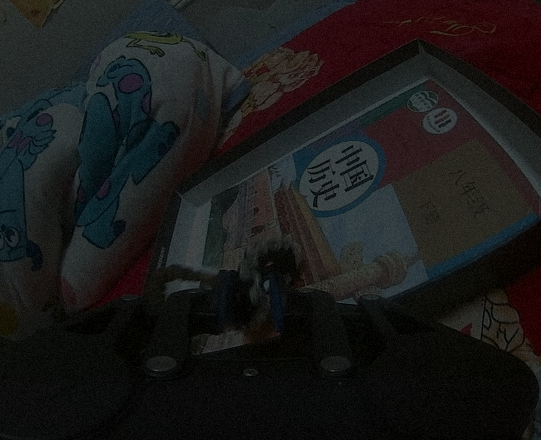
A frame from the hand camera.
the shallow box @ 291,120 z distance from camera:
0.279 meters
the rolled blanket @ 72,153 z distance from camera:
0.348 meters
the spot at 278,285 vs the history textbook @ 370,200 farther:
the history textbook @ 370,200
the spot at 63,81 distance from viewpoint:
0.849 meters
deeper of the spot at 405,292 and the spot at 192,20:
the spot at 192,20
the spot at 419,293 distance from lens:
0.109 meters
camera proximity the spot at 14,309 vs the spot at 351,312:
the spot at 351,312
